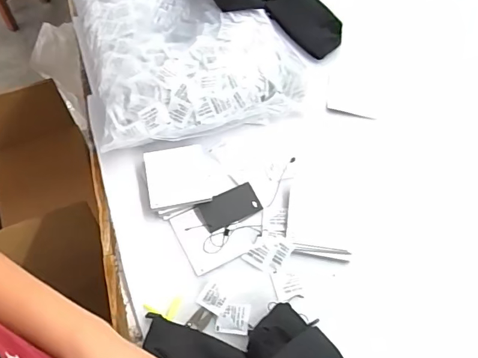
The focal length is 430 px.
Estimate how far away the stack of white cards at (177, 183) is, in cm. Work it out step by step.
Endpoints: (146, 183), (210, 172)
True size ~ 10.0 cm
Apparent size = sqrt((210 - 146)**2 + (183 - 172)**2) = 65 px
Distance from the camera = focal length * true size / apparent size = 430 * 10.0 / 65 = 66.2 cm
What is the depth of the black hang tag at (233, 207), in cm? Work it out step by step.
Endpoints: (201, 220), (256, 195)
True size ~ 9.2 cm
Apparent size = sqrt((256 - 201)**2 + (220 - 195)**2) = 60 px
Distance from the camera = focal length * true size / apparent size = 430 * 9.2 / 60 = 65.9 cm
